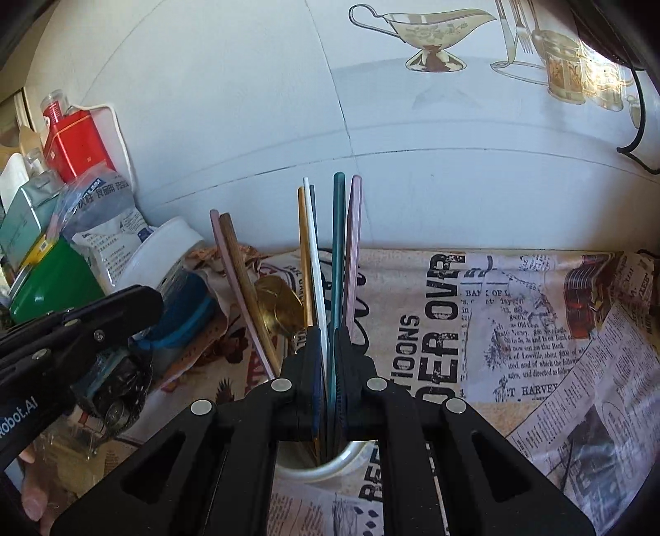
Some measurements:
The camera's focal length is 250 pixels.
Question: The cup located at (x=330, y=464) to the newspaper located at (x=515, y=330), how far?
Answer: My estimate is 248 mm.

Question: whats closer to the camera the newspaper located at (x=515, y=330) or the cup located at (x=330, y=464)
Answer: The cup.

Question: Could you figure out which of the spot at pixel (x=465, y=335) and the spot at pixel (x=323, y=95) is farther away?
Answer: The spot at pixel (x=465, y=335) is deeper.

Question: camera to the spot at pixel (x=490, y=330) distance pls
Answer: I'd say 241 mm.

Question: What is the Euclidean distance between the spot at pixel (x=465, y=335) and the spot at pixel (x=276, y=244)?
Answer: Best guess: 282 mm.

